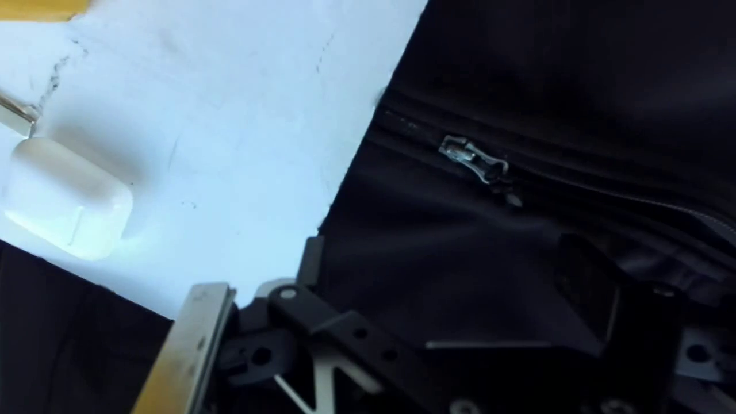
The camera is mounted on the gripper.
- the rounded white case distance from viewpoint (centimeters): 17.6
